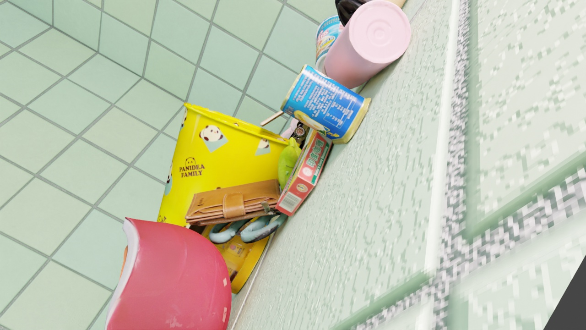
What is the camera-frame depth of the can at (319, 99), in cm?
48.9
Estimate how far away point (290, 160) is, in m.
0.619
